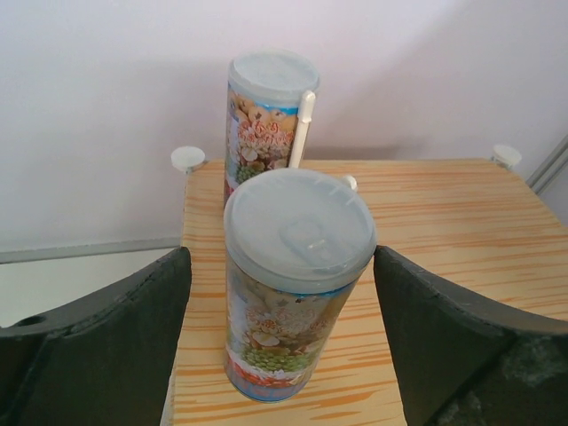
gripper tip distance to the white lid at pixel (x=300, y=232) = 16 mm
